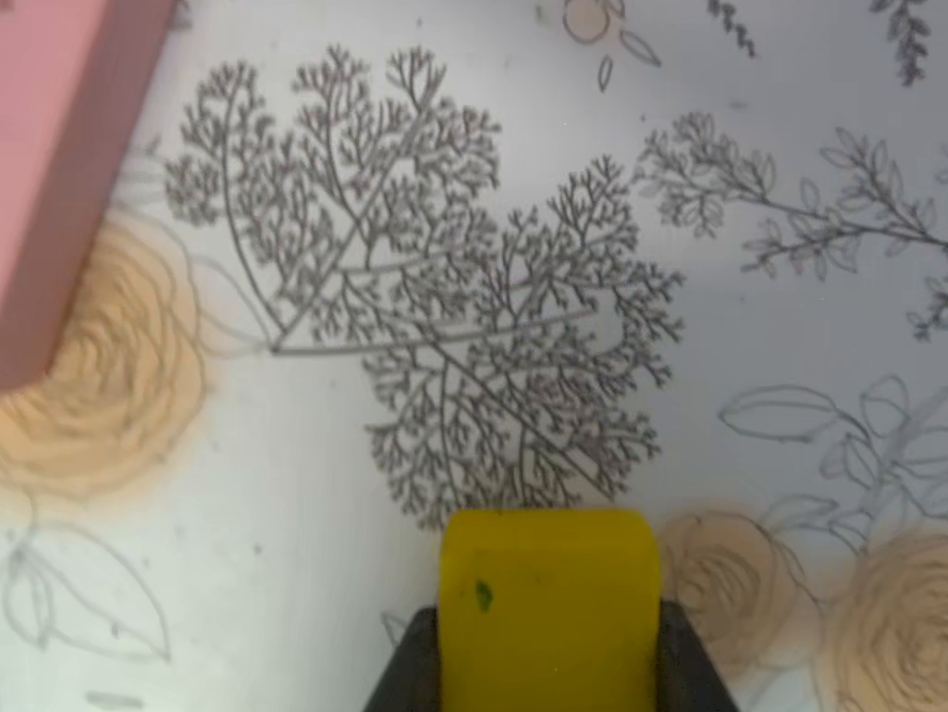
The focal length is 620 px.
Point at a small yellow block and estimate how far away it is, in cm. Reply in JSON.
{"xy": [547, 577], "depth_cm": 7.9}
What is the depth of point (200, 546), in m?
0.10
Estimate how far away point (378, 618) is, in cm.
9.8
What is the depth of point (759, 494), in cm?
10.5
